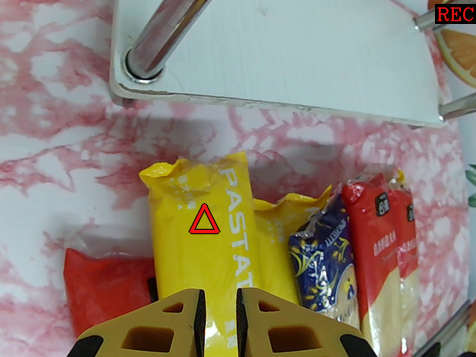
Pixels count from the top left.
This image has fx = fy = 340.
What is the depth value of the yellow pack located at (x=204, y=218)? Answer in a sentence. The depth is 0.207 meters.
